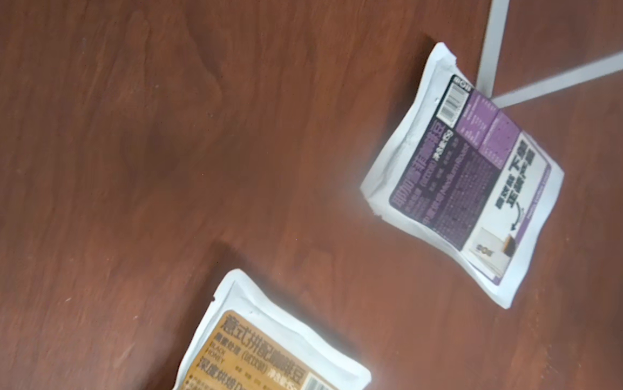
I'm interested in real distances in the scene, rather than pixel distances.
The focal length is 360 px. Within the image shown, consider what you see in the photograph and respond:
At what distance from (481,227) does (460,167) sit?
3.6cm

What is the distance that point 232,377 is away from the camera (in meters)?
0.156

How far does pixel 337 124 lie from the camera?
0.200 m

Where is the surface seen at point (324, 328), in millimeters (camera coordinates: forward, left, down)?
(195, -6, 69)

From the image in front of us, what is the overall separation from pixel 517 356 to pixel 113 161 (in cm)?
27.0

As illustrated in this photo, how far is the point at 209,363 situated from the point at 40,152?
0.112 meters

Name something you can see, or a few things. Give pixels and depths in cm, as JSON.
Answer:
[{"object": "purple bag", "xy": [468, 175], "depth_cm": 21.6}]

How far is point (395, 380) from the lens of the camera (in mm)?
213

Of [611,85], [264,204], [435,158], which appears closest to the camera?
[264,204]

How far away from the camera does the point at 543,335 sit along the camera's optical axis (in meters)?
0.262

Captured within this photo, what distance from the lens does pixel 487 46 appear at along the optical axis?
0.241 metres

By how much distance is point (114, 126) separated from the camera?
0.506 ft

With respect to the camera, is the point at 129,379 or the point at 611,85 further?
the point at 611,85

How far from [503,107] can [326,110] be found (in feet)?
0.399

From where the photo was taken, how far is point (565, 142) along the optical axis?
27.1 cm

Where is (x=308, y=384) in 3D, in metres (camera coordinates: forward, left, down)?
(0.174, 0.002, 0.088)

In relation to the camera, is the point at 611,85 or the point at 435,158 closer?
the point at 435,158

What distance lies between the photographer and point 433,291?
0.736 ft
